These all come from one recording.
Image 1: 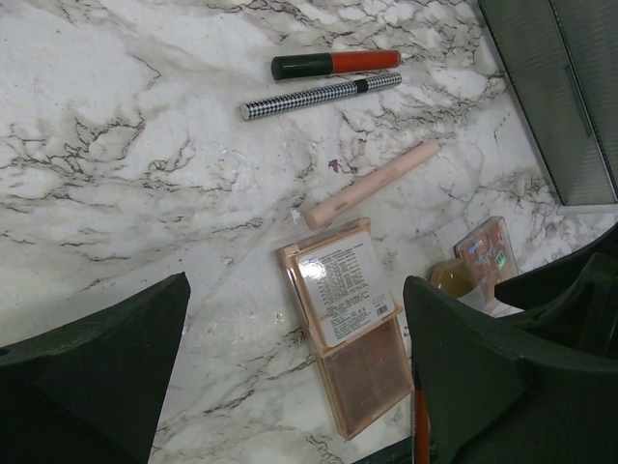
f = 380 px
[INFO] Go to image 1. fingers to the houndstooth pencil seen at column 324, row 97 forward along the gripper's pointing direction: 0.145 meters
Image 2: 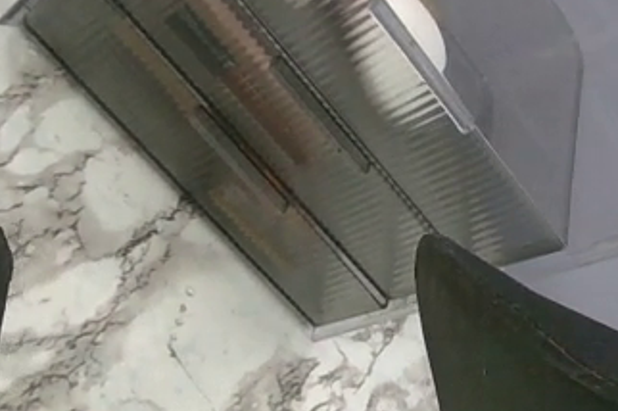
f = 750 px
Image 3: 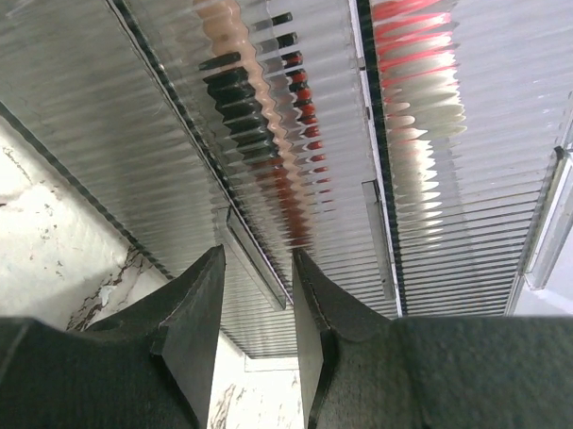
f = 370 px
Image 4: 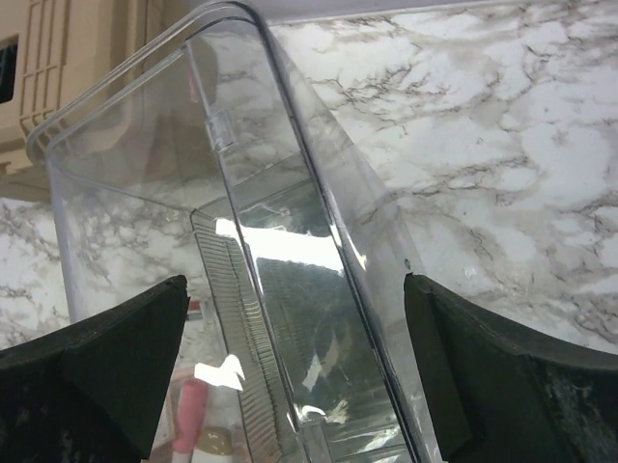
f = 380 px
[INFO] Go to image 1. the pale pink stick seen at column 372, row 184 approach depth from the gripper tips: 0.116 meters
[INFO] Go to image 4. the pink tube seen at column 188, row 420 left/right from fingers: 0.154 meters to the left
